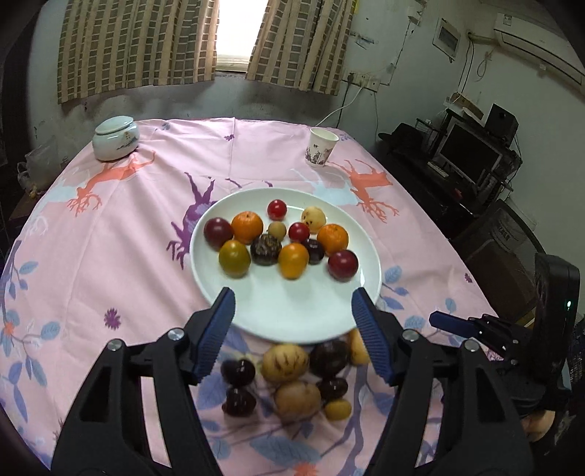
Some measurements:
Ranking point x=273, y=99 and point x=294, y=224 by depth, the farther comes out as point x=273, y=99.
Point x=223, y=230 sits 0.27 m from the camera.
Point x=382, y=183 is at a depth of 0.52 m.
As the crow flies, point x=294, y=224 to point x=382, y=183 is 0.32 m.
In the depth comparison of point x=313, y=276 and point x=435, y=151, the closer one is point x=313, y=276.
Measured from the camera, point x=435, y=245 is 0.40 m away.
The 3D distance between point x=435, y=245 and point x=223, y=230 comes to 0.41 m.
